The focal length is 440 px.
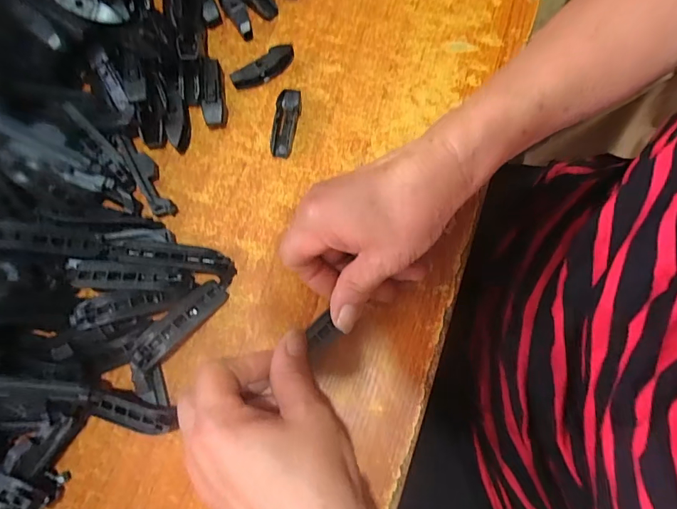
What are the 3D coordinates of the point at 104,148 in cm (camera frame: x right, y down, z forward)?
(-16.6, -7.5, 30.7)

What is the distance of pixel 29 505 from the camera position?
24.9cm

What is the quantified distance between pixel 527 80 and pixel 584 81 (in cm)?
3.0

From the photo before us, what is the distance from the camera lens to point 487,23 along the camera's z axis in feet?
1.150

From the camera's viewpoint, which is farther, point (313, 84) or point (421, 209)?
point (313, 84)

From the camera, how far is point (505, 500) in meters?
0.322

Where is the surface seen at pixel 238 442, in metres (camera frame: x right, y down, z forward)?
(-0.047, 0.088, 0.208)

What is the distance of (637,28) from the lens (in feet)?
0.793

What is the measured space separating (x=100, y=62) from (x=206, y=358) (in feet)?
0.735

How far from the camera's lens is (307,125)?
334 mm

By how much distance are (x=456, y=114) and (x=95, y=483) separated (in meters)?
0.316

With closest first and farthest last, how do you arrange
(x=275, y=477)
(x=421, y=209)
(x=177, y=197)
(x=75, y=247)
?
(x=275, y=477)
(x=421, y=209)
(x=75, y=247)
(x=177, y=197)

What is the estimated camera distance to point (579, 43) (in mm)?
241

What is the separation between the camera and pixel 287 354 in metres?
0.262

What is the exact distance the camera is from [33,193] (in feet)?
0.922

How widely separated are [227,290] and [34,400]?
125 mm

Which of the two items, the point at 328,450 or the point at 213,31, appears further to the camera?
the point at 213,31

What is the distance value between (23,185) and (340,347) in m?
0.230

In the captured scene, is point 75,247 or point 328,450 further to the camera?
point 75,247

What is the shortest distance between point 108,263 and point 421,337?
0.696ft

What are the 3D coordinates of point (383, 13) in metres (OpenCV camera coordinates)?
(0.037, -0.197, 0.352)

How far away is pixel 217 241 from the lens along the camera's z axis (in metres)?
0.314

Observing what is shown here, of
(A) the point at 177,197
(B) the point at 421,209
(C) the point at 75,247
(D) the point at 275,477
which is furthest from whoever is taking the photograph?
(A) the point at 177,197
